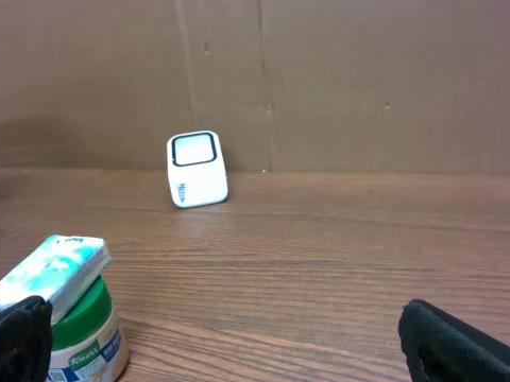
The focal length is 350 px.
> From fingertips to the teal-and-white pack at (49, 270), what's the distance? In inches, please.
~8.3 inches
